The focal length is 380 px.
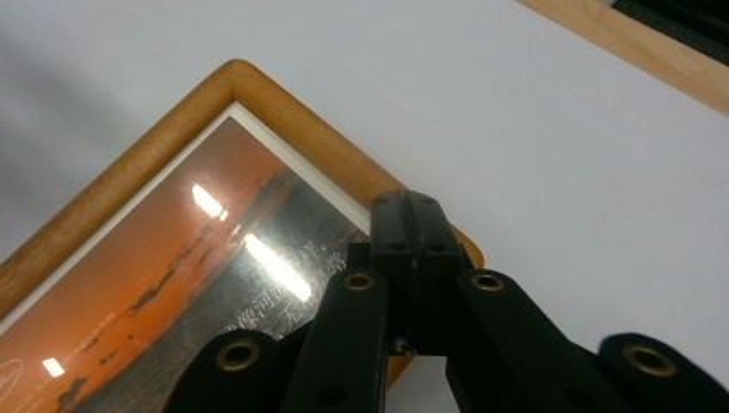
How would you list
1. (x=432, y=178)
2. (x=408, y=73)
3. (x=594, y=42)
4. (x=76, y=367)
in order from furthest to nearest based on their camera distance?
(x=594, y=42) → (x=408, y=73) → (x=432, y=178) → (x=76, y=367)

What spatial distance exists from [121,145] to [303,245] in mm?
132

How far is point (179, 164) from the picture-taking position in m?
0.131

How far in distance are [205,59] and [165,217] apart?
0.134 metres

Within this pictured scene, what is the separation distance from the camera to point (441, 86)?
0.228 m

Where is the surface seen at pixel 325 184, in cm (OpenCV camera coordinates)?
(-1.3, -0.7, 12.4)

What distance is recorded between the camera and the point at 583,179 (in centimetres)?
20.5

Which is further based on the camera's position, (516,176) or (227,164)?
(516,176)

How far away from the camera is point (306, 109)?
5.15 inches

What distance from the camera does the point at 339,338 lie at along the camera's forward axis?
0.188 feet

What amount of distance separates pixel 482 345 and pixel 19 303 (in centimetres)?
14.5

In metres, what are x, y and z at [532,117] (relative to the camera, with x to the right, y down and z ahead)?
(0.101, -0.053, 0.223)

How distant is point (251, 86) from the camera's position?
133 mm

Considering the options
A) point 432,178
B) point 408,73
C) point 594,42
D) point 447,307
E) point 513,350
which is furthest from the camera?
point 594,42

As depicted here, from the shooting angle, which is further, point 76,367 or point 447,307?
point 76,367

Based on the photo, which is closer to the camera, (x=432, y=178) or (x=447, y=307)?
(x=447, y=307)

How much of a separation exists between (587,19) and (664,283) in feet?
0.739

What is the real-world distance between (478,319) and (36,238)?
143 millimetres

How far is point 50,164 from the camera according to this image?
0.592ft

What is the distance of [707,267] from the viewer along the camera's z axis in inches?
7.34

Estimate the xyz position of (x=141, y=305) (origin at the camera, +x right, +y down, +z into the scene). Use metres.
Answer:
(-0.071, 0.032, 0.119)

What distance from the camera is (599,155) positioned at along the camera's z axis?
0.701 ft

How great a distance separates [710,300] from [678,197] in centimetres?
5.7
